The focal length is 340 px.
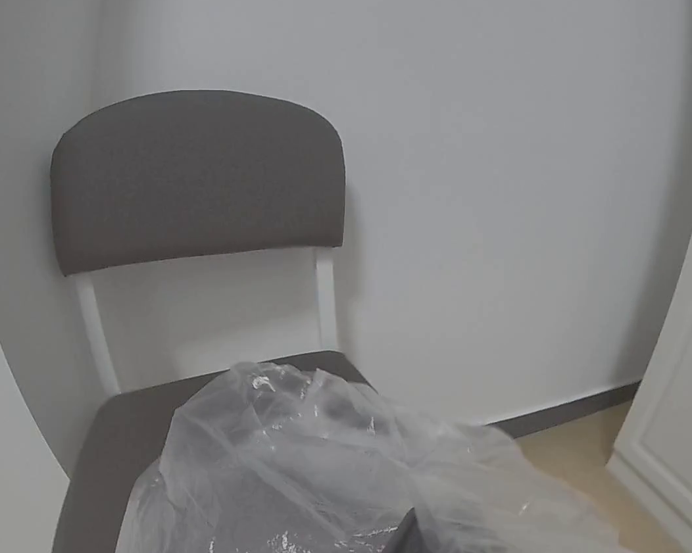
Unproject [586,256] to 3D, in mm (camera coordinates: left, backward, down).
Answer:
(-561, -677, -67)

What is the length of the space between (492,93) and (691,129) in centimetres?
66.1

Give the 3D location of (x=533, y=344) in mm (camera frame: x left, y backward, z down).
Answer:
(-455, -734, 160)

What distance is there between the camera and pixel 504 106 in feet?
1.813

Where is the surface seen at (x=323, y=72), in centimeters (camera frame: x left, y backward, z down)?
(4.7, -50.6, -31.6)

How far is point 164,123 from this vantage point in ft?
1.277

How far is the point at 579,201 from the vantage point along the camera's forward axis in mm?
630

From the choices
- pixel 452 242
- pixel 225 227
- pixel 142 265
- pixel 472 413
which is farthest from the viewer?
pixel 472 413

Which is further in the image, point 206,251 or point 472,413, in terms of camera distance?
point 472,413

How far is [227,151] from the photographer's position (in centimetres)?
41.9

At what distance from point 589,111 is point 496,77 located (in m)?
0.237

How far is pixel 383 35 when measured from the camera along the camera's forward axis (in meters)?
0.497

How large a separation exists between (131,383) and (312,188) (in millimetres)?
497

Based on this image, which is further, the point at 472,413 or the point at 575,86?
the point at 472,413

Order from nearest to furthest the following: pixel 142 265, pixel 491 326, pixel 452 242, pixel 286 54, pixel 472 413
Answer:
pixel 286 54, pixel 142 265, pixel 452 242, pixel 491 326, pixel 472 413

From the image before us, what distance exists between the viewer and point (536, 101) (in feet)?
1.815

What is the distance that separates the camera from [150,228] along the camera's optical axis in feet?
1.332

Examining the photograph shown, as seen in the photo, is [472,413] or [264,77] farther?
[472,413]

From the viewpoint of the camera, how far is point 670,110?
0.573m

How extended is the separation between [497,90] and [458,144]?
129 mm

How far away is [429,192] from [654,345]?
981mm

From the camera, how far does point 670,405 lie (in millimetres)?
477

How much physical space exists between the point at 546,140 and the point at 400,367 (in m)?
0.561
